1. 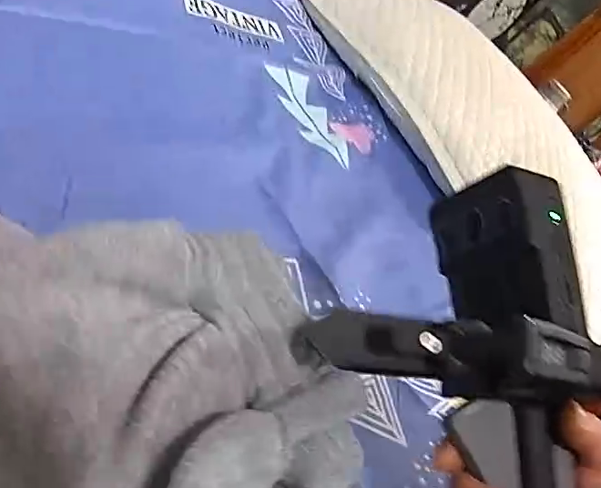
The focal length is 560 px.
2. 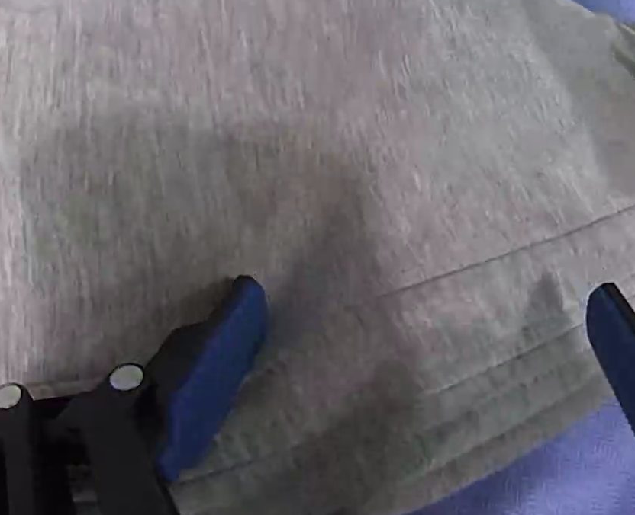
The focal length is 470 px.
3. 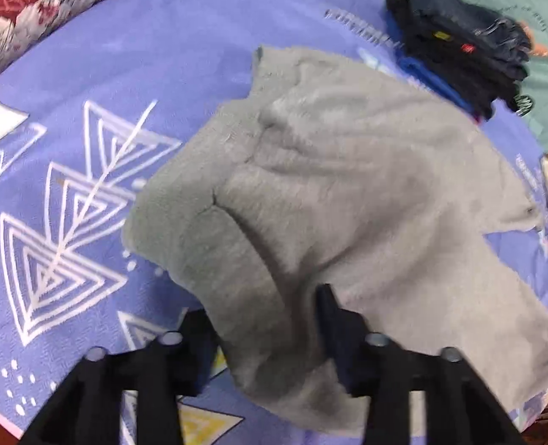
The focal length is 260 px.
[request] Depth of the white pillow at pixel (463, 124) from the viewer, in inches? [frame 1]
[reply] 28
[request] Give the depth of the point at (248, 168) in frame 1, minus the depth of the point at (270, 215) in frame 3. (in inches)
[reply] 14
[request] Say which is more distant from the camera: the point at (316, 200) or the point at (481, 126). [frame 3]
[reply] point at (481, 126)
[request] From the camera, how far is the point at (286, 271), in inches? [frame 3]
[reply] 5
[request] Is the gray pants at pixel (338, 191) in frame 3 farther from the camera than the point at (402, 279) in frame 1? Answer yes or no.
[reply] no
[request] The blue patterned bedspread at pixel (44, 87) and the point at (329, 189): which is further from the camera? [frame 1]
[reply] point at (329, 189)
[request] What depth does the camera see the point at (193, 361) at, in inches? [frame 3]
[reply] 3
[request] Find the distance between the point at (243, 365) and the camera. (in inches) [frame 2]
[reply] 4
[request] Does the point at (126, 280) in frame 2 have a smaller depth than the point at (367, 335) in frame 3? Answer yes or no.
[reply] no
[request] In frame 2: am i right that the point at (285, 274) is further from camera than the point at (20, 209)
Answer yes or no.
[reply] yes
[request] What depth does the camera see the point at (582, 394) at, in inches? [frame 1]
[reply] 9
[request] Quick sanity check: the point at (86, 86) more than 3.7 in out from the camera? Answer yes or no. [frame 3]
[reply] yes
